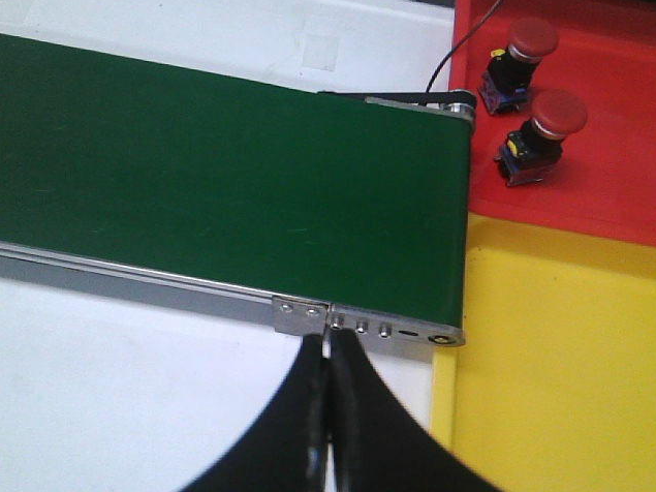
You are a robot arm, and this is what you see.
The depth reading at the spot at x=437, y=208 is 32.4cm.
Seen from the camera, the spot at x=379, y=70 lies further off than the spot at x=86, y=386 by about 12.6cm.
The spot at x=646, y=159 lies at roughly 43.8cm from the camera.
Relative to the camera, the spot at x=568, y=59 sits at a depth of 48.2cm.
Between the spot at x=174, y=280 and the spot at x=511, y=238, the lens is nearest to the spot at x=174, y=280.
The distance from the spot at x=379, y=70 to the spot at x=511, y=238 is 19.3cm.
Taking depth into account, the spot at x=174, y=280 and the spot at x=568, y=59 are 41.6cm apart.
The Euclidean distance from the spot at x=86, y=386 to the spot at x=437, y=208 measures 25.2cm.
